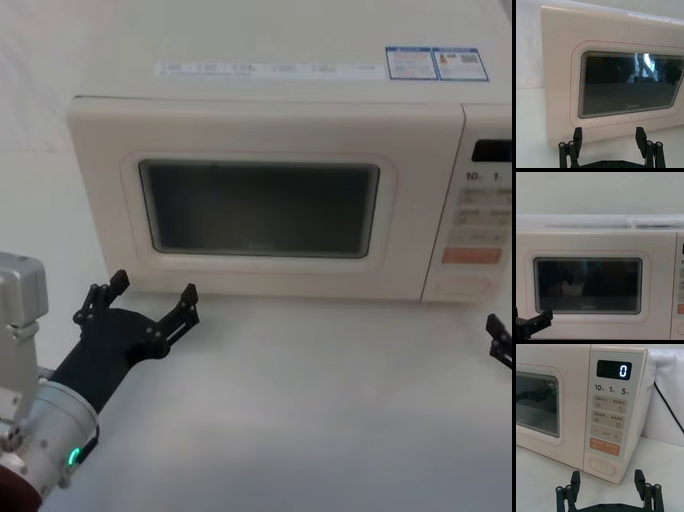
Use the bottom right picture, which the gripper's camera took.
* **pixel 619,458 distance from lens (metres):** 0.246
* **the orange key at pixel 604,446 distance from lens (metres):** 0.249
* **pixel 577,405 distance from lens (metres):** 0.246
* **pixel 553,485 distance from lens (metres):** 0.268
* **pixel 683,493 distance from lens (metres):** 0.276
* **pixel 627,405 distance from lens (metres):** 0.210
